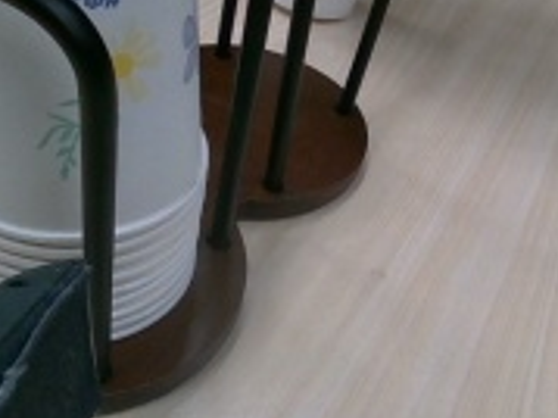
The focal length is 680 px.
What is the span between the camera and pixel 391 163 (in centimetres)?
30.0

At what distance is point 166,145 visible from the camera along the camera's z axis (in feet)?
0.535

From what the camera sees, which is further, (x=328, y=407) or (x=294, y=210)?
(x=294, y=210)

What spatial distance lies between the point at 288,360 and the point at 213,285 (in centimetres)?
3.4

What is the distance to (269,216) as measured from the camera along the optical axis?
25.9 centimetres

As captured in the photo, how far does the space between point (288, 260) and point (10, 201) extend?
0.374 feet

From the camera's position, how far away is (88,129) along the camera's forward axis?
0.395ft

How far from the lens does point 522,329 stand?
24.3 centimetres

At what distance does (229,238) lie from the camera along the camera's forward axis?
22.9 cm

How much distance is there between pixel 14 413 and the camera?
0.234 feet

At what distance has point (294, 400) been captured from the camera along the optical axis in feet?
0.673

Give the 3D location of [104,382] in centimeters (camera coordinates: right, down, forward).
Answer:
(-4.9, 4.8, 18.6)

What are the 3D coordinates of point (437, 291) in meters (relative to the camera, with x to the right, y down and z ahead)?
(0.059, 0.031, 0.249)

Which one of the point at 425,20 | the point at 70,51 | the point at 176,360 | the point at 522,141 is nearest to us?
the point at 70,51

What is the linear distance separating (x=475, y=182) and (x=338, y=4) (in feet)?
0.449

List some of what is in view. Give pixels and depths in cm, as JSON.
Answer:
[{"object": "cup holder", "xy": [154, 338], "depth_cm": 20.0}]

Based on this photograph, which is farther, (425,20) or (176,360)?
(425,20)

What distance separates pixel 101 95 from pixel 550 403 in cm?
18.0
